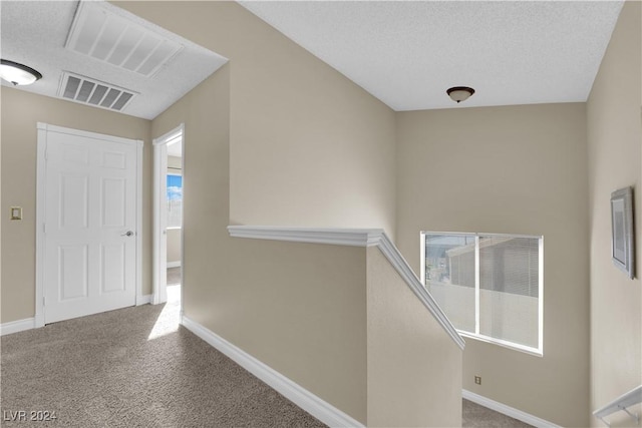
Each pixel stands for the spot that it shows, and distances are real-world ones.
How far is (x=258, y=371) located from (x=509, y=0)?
10.1ft

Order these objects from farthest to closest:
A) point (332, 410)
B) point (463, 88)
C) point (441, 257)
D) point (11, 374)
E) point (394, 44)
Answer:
point (441, 257)
point (463, 88)
point (394, 44)
point (11, 374)
point (332, 410)

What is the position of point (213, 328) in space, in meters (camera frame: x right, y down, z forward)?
(-0.87, 0.93, 2.49)

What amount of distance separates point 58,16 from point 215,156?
4.14 ft

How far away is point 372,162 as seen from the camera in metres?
4.11

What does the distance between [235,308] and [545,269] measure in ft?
12.2

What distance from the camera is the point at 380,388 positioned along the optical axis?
1520 mm

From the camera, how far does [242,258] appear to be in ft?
7.20

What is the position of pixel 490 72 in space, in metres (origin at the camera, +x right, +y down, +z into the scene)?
(1.72, -1.44, 3.13)

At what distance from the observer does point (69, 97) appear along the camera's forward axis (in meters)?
3.09

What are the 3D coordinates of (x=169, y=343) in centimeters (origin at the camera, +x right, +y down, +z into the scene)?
(-125, 106, 252)

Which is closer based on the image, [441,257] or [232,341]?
[232,341]

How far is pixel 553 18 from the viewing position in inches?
89.6

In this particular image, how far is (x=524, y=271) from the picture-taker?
3.97m

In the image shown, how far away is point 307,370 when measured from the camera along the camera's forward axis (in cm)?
171

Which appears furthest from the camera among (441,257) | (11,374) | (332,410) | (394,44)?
(441,257)

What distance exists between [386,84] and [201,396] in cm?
357

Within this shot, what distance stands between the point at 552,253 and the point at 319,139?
3113mm

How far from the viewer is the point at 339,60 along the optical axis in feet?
10.6

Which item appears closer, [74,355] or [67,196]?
[74,355]

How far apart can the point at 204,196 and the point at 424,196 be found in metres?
3.10

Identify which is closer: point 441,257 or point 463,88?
point 463,88

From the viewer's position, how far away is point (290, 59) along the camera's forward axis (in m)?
2.89
